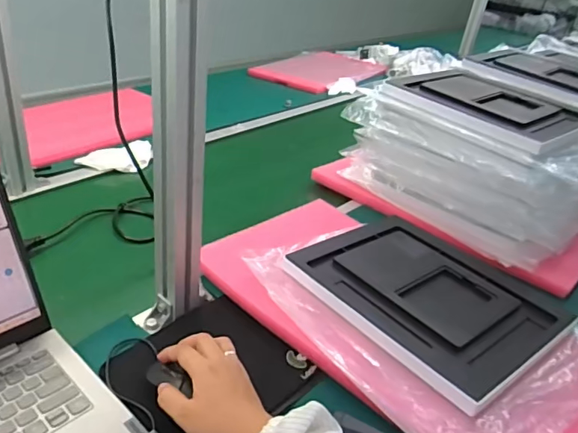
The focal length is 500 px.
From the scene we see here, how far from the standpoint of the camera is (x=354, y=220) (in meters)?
0.83

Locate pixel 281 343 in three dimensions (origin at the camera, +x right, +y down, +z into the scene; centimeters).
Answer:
(-1.0, 15.6, 61.3)

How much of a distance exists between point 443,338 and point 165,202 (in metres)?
0.36

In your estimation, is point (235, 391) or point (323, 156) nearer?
point (235, 391)

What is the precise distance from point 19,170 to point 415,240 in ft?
2.23

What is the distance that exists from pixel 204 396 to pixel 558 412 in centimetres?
37.1

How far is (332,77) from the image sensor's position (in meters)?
1.72

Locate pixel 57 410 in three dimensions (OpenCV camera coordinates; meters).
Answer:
(-0.226, 0.191, 0.472)

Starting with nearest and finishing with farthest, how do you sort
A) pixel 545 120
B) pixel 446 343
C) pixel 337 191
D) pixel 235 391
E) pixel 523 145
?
1. pixel 235 391
2. pixel 446 343
3. pixel 523 145
4. pixel 545 120
5. pixel 337 191

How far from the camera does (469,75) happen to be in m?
1.03

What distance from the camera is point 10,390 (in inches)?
19.03

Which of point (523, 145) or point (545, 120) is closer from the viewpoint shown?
point (523, 145)

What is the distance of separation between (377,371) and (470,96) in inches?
22.76

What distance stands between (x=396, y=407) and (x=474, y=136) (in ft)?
1.48

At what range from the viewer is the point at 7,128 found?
0.81m

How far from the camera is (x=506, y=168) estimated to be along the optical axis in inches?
30.07

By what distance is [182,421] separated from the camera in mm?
452

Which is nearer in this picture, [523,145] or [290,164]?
[523,145]

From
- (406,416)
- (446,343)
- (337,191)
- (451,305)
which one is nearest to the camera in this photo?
(406,416)

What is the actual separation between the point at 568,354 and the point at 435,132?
395 millimetres

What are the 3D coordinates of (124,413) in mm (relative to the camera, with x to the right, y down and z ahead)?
(-162, 194, 478)

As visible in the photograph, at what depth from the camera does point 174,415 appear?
0.46 metres

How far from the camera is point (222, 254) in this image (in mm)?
694
